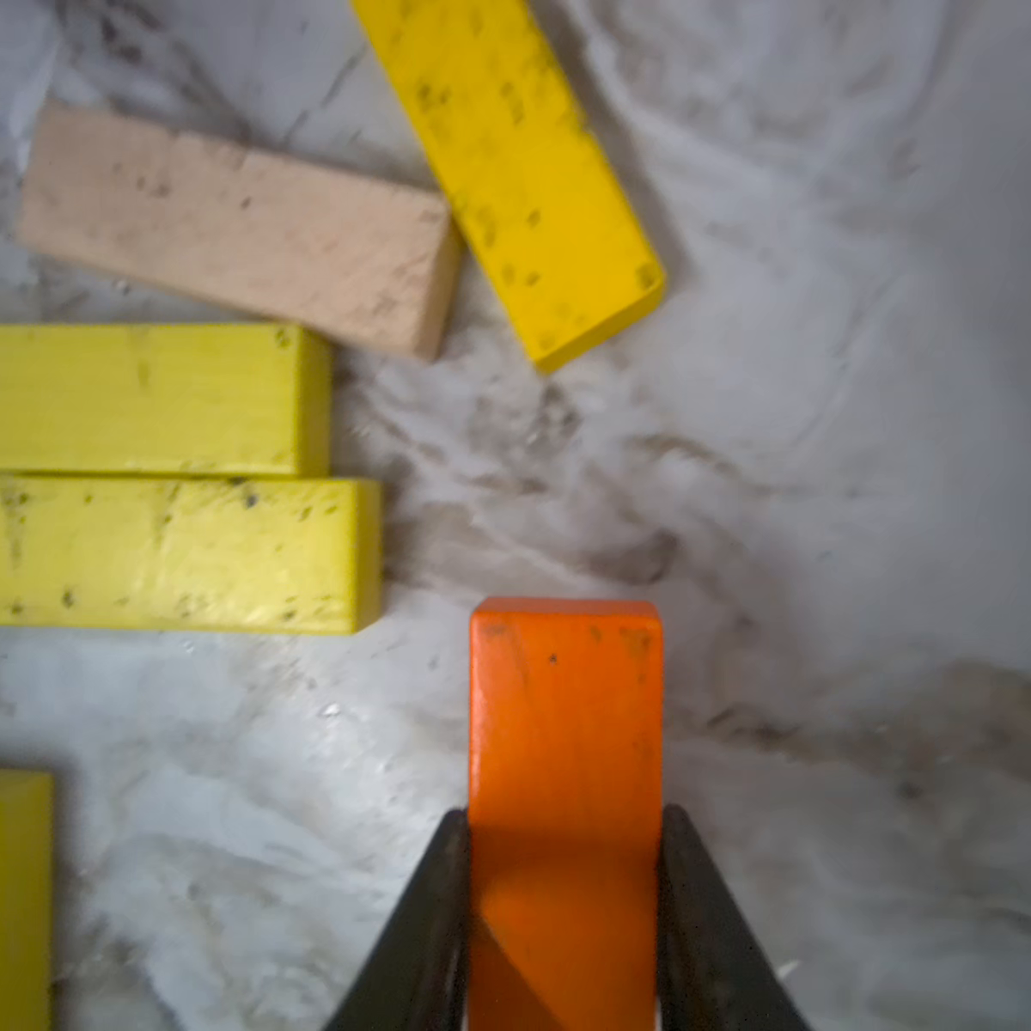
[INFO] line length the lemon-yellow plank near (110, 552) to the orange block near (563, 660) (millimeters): 103
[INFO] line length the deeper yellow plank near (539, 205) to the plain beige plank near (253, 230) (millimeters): 60
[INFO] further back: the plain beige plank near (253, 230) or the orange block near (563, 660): plain beige plank
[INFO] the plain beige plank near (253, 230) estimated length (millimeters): 93
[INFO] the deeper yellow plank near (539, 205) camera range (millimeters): 113
